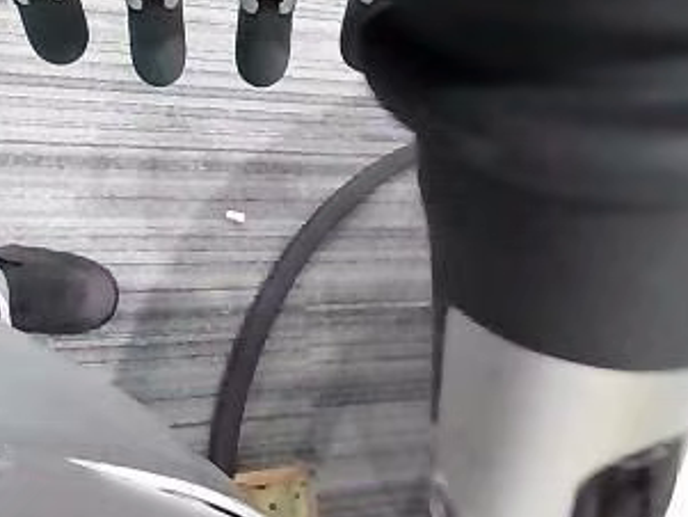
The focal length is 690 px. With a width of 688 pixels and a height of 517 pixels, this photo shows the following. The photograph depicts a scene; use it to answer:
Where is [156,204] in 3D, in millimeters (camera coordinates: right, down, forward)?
(-162, -46, 581)

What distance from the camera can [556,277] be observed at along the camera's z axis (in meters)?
0.073

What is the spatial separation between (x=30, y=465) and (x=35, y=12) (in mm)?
108

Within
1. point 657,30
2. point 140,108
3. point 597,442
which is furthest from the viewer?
point 140,108

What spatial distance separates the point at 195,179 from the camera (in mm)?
599

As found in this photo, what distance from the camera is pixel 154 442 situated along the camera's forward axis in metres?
0.144

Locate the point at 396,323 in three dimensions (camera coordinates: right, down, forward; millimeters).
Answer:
(47, 61, 674)

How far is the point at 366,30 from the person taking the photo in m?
0.077

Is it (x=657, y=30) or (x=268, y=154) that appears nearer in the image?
(x=657, y=30)

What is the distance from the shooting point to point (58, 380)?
0.177 metres

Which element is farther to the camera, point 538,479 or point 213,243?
point 213,243

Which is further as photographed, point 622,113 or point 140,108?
point 140,108

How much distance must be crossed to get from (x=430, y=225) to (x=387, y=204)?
0.604 meters

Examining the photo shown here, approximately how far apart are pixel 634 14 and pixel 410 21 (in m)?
0.020

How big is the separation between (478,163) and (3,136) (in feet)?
1.807

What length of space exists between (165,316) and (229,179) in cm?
13.6

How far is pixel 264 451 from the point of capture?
0.602 m

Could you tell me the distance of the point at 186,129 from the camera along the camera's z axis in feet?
1.966

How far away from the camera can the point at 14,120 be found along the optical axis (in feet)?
1.751

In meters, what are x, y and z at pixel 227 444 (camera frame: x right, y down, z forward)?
(-0.098, 0.156, 0.575)

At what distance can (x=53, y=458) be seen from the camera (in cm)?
11.6

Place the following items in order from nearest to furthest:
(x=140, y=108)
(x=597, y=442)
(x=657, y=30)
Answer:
(x=657, y=30)
(x=597, y=442)
(x=140, y=108)
